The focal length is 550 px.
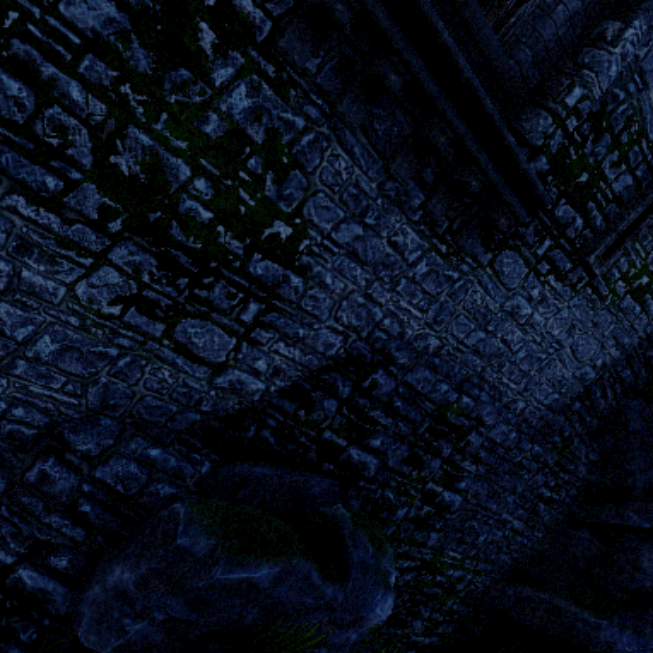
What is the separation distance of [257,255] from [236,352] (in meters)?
1.47

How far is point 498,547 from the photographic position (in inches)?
521

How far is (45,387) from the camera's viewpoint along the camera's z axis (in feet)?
22.8

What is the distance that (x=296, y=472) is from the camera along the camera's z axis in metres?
8.64

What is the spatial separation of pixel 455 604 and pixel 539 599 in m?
2.39

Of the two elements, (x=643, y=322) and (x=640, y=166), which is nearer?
(x=640, y=166)

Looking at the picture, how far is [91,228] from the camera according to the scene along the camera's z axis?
20.2 ft

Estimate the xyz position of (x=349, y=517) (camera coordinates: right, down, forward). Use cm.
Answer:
(39, 294, 822)

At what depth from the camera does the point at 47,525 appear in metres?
7.33

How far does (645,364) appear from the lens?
1239 centimetres

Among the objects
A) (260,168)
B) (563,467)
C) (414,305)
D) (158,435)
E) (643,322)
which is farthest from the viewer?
(563,467)

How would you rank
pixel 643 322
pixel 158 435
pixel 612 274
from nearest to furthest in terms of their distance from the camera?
pixel 158 435 → pixel 612 274 → pixel 643 322

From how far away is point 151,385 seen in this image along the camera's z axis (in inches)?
295

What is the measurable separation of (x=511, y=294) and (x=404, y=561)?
605 cm

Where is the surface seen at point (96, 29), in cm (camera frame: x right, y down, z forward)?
(-197, -258, 528)

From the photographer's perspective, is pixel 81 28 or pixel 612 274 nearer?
pixel 81 28

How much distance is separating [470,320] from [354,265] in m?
2.70

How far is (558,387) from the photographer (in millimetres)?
11536

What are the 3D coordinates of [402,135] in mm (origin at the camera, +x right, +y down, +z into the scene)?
(992, -2343, 6904)

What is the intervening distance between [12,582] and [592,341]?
35.4ft

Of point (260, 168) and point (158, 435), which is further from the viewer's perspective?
point (158, 435)

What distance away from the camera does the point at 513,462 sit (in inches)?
466

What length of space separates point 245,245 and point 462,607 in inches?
455
